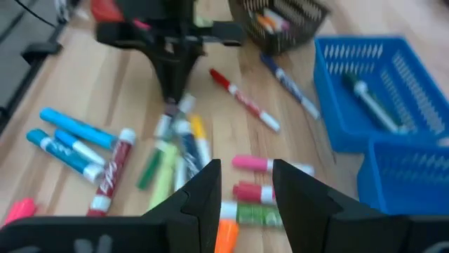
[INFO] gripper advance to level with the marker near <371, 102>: 18.2 cm
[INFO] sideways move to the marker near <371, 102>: right 17.1 cm
